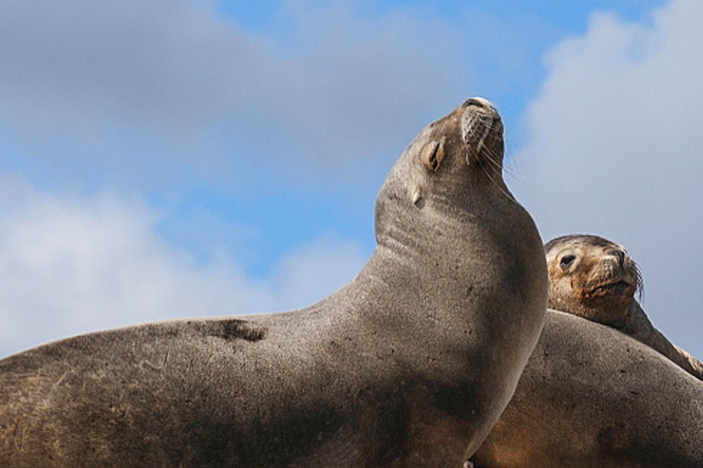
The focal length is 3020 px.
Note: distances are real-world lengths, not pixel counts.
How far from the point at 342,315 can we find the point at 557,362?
3.10 metres

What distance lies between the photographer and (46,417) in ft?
41.3

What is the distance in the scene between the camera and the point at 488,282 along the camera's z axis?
13.9 metres

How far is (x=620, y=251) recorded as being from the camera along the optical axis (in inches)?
718

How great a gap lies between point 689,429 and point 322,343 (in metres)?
3.84

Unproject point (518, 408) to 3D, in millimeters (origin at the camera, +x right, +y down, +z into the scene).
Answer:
(906, 945, 16347)

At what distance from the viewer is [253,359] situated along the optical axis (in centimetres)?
1312

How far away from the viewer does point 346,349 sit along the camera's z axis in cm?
1332

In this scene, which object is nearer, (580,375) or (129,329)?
(129,329)

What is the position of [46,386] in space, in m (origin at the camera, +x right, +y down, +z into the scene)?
(-1.28, 0.64, 12.74)

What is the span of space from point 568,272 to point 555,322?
1.12 m

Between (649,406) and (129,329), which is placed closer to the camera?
(129,329)

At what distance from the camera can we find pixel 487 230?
14.2m

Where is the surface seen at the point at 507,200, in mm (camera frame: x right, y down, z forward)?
(749, -162, 14522)

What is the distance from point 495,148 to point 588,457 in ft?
8.36

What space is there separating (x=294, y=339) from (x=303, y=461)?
0.75m

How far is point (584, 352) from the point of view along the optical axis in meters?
16.8

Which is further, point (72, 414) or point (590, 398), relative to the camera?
point (590, 398)

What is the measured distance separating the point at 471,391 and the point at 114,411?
1684 mm

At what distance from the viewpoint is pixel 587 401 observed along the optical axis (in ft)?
53.9

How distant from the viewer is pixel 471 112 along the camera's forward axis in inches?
567
